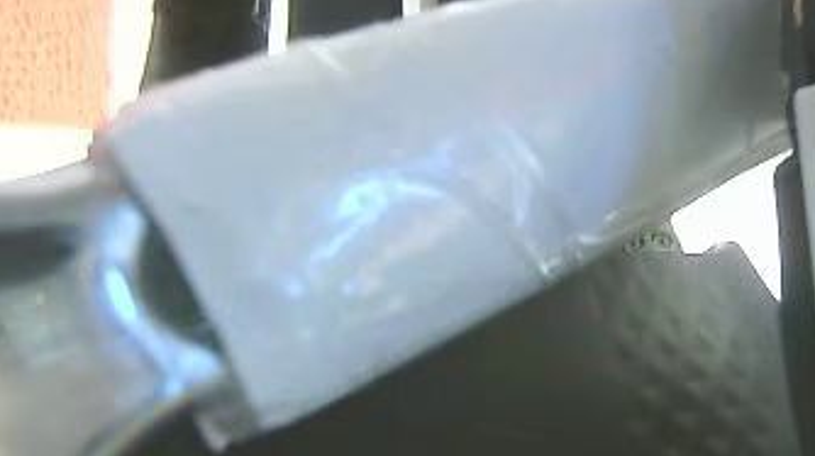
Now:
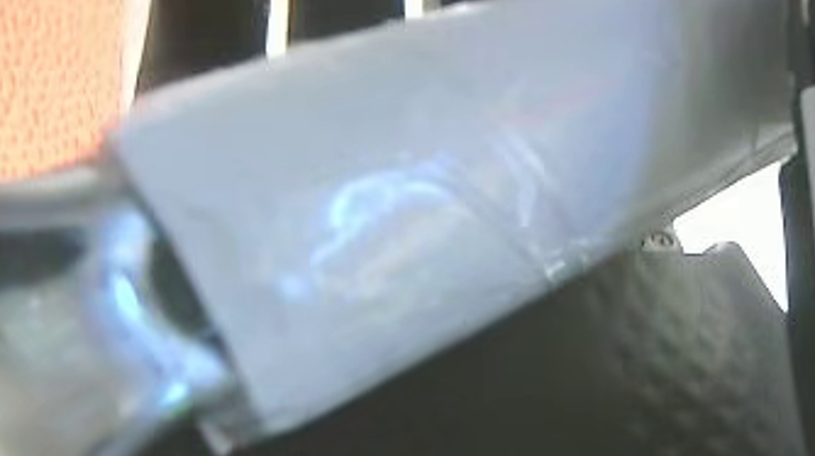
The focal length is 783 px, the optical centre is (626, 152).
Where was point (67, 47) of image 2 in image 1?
out of view
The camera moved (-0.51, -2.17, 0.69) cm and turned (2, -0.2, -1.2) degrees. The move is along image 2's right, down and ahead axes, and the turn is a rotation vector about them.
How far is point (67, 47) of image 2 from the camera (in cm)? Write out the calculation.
Same point in image 1: out of view, so can't triangulate
Depth by eye ≈ 19.6 cm
